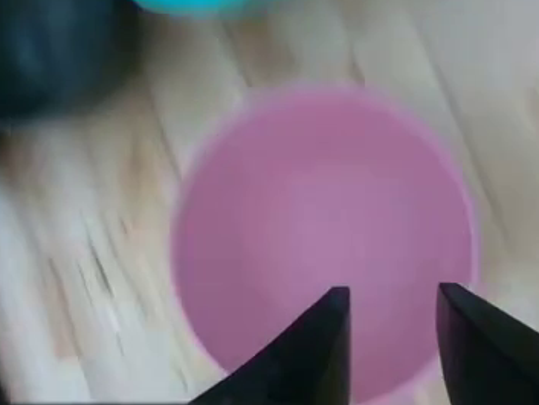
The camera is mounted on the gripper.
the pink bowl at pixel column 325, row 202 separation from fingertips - 171 mm
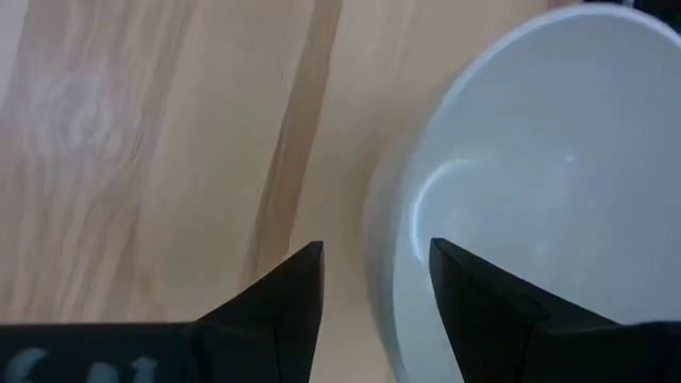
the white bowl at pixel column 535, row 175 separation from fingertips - 94 mm
